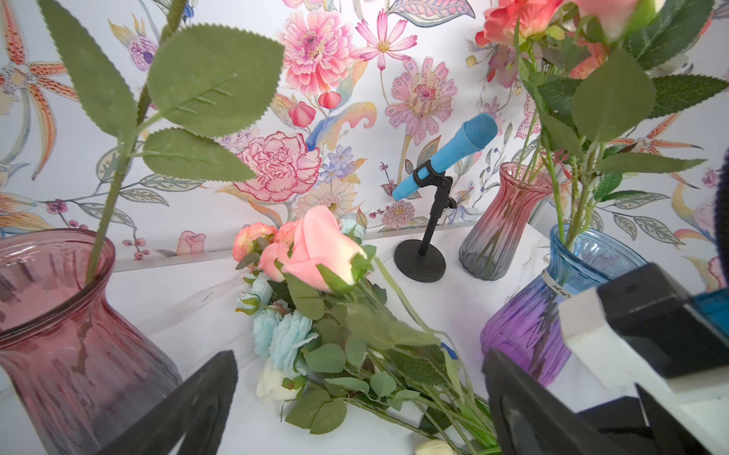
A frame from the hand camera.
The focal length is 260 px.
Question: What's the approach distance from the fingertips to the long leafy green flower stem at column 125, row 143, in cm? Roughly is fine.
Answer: about 7 cm

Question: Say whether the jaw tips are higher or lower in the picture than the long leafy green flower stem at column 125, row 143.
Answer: lower

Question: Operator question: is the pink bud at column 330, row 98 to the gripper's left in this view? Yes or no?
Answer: yes

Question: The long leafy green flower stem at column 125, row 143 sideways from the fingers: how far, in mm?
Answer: 121 mm left

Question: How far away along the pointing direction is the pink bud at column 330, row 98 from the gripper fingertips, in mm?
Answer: about 414 mm

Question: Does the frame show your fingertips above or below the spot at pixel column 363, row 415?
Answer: above

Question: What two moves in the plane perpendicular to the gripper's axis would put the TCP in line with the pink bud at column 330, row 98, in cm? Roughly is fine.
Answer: 5 cm left, 7 cm up

